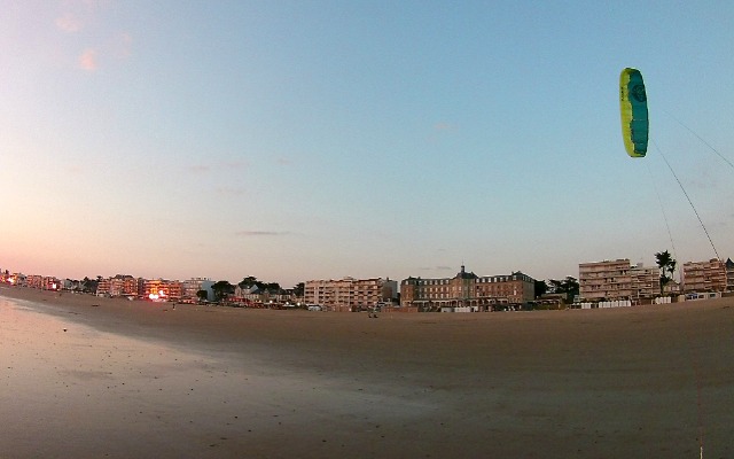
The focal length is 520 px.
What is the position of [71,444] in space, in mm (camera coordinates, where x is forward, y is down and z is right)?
(7168, 2972, -4081)

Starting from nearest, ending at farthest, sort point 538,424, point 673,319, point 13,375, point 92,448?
point 92,448 → point 538,424 → point 13,375 → point 673,319

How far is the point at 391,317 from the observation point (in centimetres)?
6506

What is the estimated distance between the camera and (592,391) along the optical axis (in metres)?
11.5

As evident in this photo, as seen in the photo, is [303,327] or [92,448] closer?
[92,448]

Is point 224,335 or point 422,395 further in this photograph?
point 224,335

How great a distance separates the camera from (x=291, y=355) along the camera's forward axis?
20.4 meters

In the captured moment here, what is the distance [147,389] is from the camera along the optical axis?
11.9 metres

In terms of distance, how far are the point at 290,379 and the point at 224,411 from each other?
14.2ft

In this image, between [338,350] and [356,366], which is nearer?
[356,366]

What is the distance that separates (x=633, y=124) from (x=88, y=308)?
73.3 metres

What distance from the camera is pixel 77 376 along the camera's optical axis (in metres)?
13.3

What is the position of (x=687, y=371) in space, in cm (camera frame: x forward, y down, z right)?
(1330, 363, 822)

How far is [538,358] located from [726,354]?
540cm

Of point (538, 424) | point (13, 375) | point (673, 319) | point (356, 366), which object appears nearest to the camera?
point (538, 424)

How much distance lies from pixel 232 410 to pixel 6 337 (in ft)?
61.0

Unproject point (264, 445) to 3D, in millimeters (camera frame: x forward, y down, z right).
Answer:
(7375, 3074, -1460)

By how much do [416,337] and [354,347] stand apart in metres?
6.16

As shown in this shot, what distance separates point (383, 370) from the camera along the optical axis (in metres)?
16.1

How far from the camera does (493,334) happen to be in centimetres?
2914

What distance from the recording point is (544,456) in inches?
270

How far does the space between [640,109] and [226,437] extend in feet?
42.9

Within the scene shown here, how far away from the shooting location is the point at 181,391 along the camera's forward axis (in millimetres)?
11742
